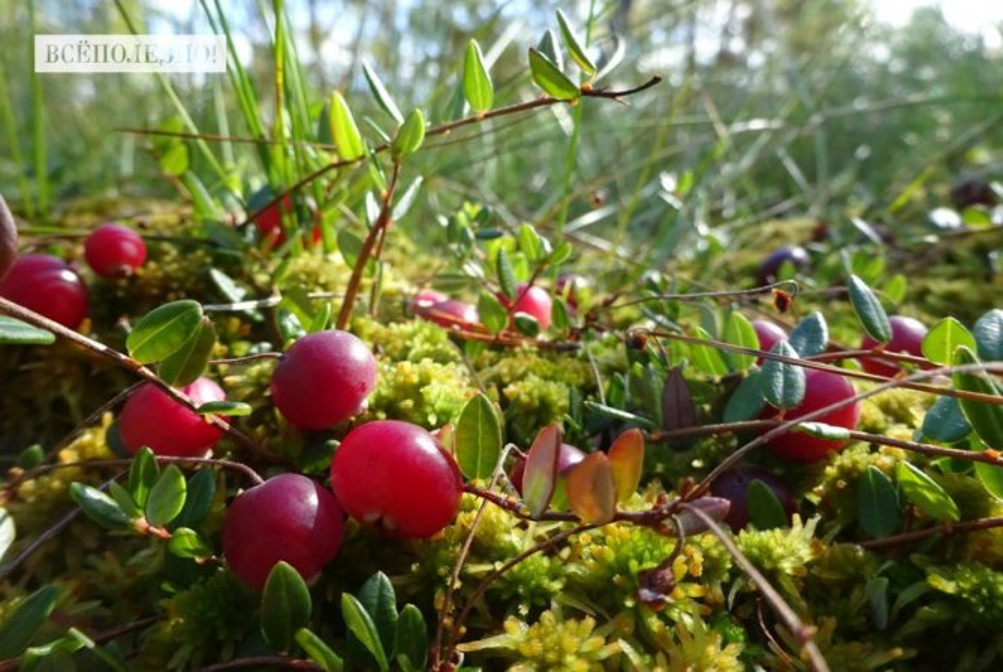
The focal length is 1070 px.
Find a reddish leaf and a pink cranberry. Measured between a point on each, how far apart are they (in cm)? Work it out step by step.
Reddish leaf: at (541, 469), depth ≈ 10.3 cm
Pink cranberry: at (282, 529), depth ≈ 10.5 cm
Offset in the image plane ≈ 2.6 cm
Depth offset = 10.5 - 10.3 = 0.2 cm
Straight-line distance = √(offset in the image plane² + depth offset²) = √(2.6² + 0.2²) = 2.6 cm
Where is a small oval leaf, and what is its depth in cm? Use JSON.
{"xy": [283, 606], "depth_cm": 10.1}
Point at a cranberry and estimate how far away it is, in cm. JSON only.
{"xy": [395, 479], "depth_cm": 10.6}
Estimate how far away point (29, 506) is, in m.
0.131
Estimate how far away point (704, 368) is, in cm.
13.7
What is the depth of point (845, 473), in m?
0.124
